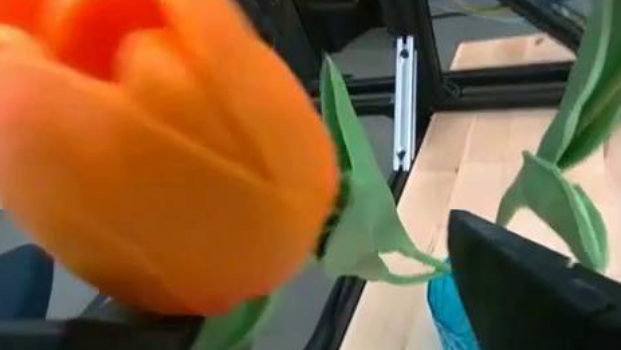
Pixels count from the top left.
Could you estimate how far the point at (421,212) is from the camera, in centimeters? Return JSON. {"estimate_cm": 43.6}
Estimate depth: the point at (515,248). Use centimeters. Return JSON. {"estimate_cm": 8.1}
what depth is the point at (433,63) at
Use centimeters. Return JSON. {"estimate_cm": 51.6}
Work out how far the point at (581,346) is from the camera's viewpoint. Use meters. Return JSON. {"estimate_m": 0.061}
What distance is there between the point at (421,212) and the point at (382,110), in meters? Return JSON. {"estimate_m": 0.186}
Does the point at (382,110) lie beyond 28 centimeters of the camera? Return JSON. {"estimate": true}
